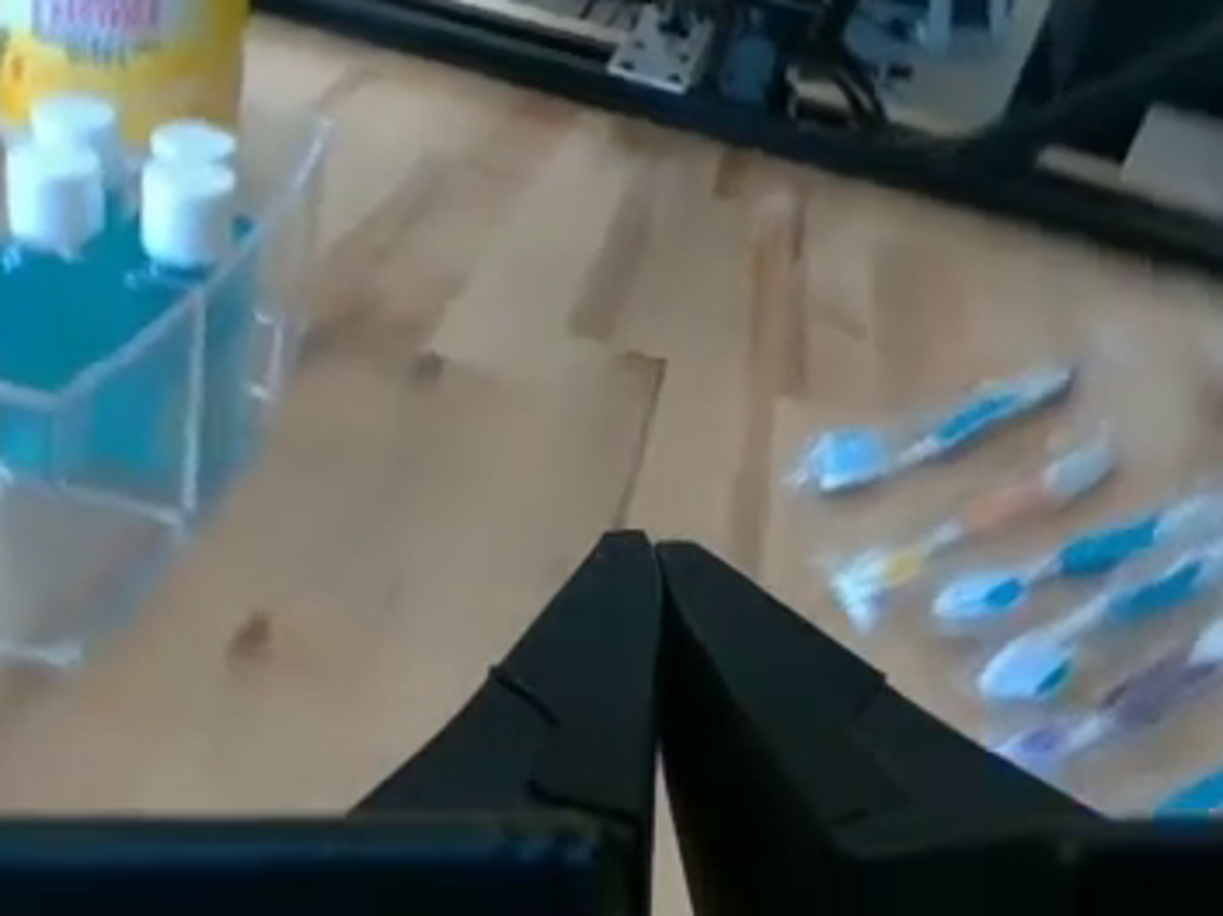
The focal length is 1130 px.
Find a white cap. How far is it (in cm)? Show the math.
Location: (57, 172)
Opposite edges: (54, 144), (54, 249)
Size in pixels = 249 - 144 = 105 px
Real size ≈ 2.6 cm
Distance from the camera = focal length × real size / size in pixels = 1130 × 2.6 / 105 = 28.0 cm
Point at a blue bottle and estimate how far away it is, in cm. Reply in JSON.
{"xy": [47, 311], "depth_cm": 27.7}
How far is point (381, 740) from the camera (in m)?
0.27
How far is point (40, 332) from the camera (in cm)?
27.9
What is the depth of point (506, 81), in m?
0.70
